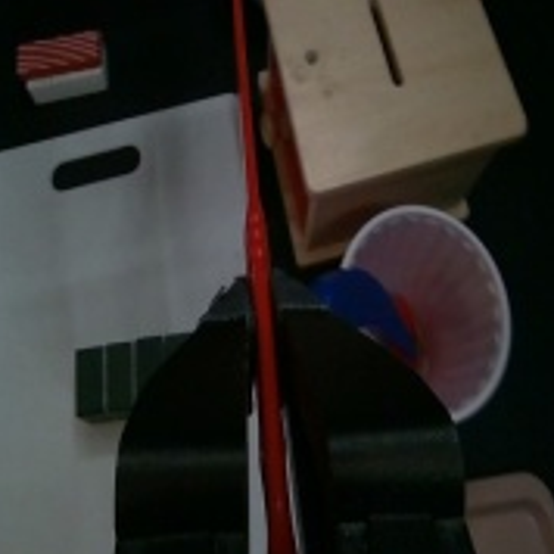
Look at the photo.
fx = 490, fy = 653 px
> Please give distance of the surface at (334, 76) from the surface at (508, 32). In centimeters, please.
25.0 cm
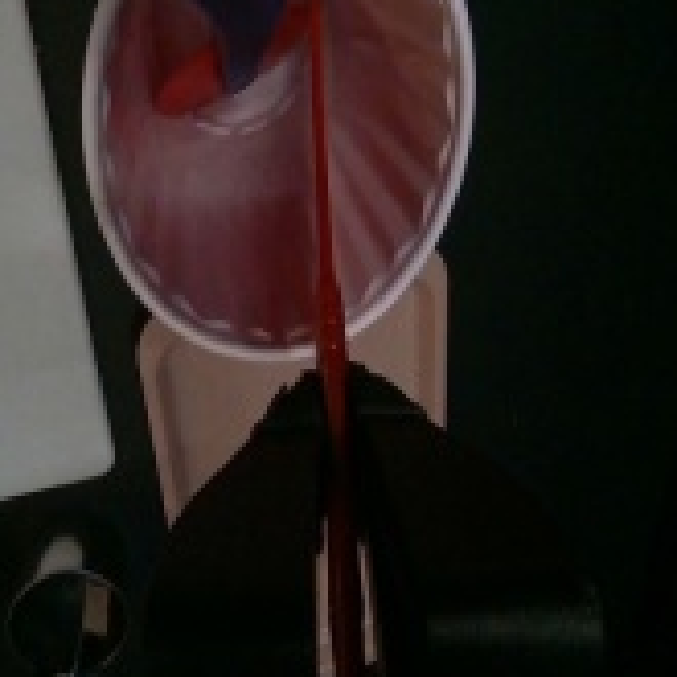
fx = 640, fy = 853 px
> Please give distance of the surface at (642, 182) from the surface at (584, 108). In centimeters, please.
5.5 cm
